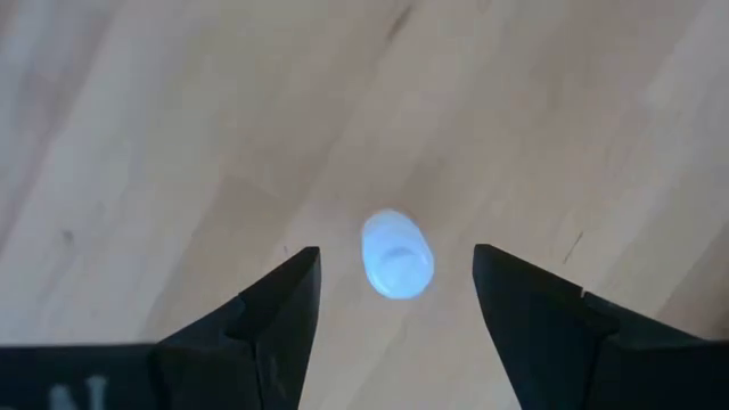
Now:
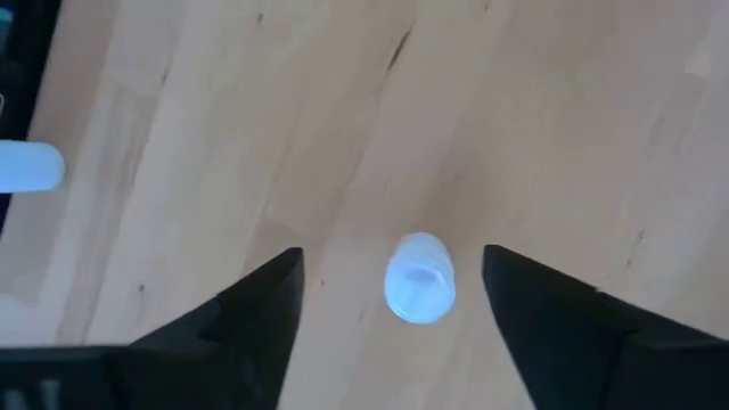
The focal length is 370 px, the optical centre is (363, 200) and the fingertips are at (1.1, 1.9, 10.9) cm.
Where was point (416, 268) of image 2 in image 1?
[396, 246]
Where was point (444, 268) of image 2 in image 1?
[423, 247]
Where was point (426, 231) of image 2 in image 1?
[399, 210]
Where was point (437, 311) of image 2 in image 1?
[417, 287]
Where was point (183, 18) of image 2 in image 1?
out of view
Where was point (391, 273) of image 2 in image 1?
[368, 249]
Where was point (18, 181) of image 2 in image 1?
out of view
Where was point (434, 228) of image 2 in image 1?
[406, 206]
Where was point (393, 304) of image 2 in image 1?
[375, 281]
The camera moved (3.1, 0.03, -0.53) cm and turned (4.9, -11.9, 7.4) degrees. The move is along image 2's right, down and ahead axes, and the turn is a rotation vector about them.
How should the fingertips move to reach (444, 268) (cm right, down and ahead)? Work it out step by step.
In image 1: (423, 247)
Lens distortion: small
Without the rotation = (423, 247) rotated by (-4.9, 11.9, -7.4) degrees = (515, 269)
Parallax in x = 515 - 444 = 71 px
Pixels from centre = 515 - 363 = 152 px
Depth = (focal length * move right - pixels from centre * move ahead) / parallax = (370 * 3.1 - 152 * (-0.53)) / 71 = (1147 - (-80.56)) / 71 = 1227.56 / 71 = 17.3 cm
Right of the camera = (x - centre x) * depth / focal length = (444 - 363) * 17.3 / 370 = 3.8 cm
Down from the camera = (y - centre y) * depth / focal length = (268 - 200) * 17.3 / 370 = 3.2 cm
From the fingertips = (right, down, depth) - fingertips = (3.8, 3.2, 17.3) - (1.1, 1.9, 10.9) = (2.7, 1.3, 6.4) cm
Is that point where the fingertips would close? no
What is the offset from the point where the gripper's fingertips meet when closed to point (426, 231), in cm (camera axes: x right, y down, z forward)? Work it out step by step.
In image 1: (399, 210)
Lens distortion: small
Without the rotation = (399, 210) rotated by (-4.9, 11.9, -7.4) degrees = (483, 233)
Parallax in x = 483 - 426 = 57 px
Pixels from centre = 483 - 363 = 120 px
Depth = (focal length * move right - pixels from centre * move ahead) / parallax = (370 * 3.1 - 120 * (-0.53)) / 57 = (1147 - (-63.6)) / 57 = 1210.6 / 57 = 21.2 cm
Right of the camera = (x - centre x) * depth / focal length = (426 - 363) * 21.2 / 370 = 3.6 cm
Down from the camera = (y - centre y) * depth / focal length = (231 - 200) * 21.2 / 370 = 1.8 cm
From the fingertips = (right, down, depth) - fingertips = (3.6, 1.8, 21.2) - (1.1, 1.9, 10.9) = (2.5, -0.1, 10.3) cm
Is that point where the fingertips would close? no
